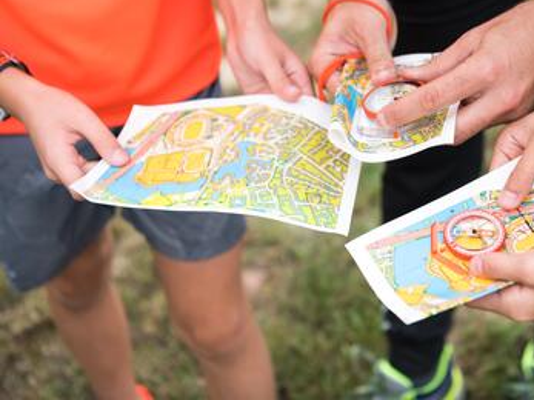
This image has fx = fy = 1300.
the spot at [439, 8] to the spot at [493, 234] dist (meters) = 0.34
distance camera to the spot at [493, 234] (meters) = 1.14
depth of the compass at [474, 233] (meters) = 1.15
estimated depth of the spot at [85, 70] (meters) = 1.26
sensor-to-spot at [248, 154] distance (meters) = 1.26
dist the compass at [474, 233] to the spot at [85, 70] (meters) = 0.41
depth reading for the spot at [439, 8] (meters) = 1.41
